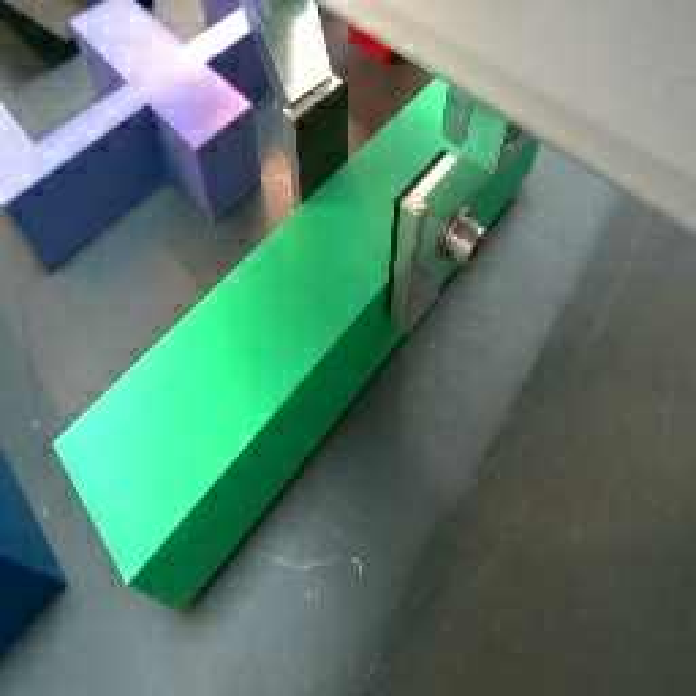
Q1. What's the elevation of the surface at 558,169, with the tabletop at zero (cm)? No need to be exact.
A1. 0 centimeters

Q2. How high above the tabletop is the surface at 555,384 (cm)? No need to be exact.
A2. 2 centimeters

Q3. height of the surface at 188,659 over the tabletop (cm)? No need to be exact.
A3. 0 centimeters

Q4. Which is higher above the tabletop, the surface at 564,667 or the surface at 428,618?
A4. the surface at 564,667

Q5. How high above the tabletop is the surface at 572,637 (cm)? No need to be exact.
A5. 4 centimeters

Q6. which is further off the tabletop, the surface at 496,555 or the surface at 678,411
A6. the surface at 678,411

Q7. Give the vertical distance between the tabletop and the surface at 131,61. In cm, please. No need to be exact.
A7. 3 centimeters

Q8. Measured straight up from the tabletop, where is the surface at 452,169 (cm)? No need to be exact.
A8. 6 centimeters

